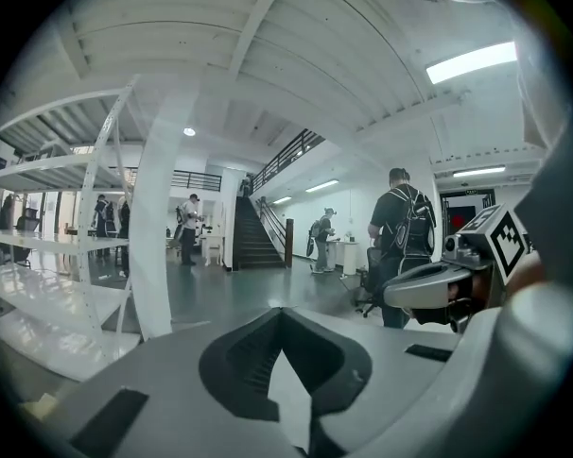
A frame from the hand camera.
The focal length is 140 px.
<question>What is the depth value of pixel (382, 132)?</question>
<answer>about 5.6ft</answer>
<question>Which object, pixel (342, 296) or pixel (387, 165), has more distance to the camera?</question>
<answer>pixel (387, 165)</answer>
<question>what depth is pixel (373, 209) at</question>
<answer>about 10.0ft</answer>
<question>In three-dimensional space, how far apart are pixel (342, 296) and pixel (334, 127)?</question>
<answer>about 8.4ft</answer>
<question>Tell me if pixel (346, 241) is beyond 24ft from the camera.</question>
<answer>nope</answer>
<question>Please verify whether the lens is less than 4ft from pixel (361, 132).</question>
<answer>nope</answer>
<question>What is the depth value of pixel (334, 127)?</question>
<answer>about 6.1ft</answer>
